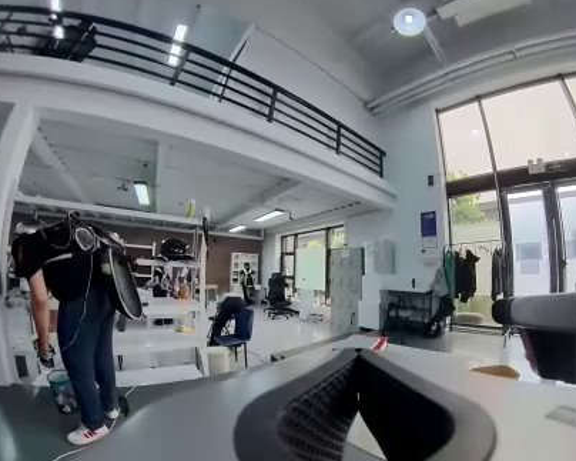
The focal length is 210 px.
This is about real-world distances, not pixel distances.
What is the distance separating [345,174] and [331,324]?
125.42 inches

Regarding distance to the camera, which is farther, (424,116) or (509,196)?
(424,116)

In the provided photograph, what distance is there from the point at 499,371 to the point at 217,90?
143.95 inches

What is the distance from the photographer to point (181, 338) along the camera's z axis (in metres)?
2.105

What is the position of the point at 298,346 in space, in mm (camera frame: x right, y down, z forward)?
(105, 2001, 3489)

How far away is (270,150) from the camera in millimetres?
2645

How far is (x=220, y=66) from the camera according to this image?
2695mm

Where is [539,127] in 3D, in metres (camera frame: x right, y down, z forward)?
(3.885, -1.852, 1.763)

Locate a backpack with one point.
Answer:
(123,284)

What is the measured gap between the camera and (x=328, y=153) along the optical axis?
10.083 ft

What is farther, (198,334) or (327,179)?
(327,179)

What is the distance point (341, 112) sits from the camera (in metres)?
3.848

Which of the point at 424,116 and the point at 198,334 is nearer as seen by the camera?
the point at 198,334

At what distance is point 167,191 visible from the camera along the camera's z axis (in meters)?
4.362

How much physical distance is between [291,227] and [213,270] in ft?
8.110

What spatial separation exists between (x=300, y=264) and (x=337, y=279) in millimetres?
1678

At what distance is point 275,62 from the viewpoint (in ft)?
10.463

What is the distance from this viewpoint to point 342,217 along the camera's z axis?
5069 mm
